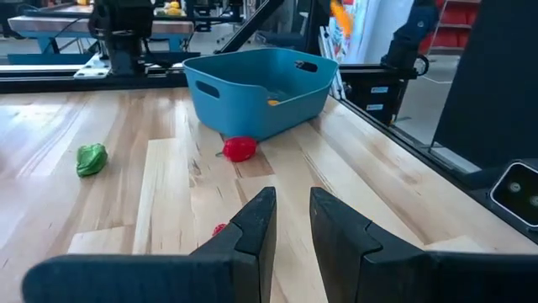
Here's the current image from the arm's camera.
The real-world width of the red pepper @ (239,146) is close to 4 centimetres.
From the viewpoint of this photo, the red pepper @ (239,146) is 30 centimetres away.
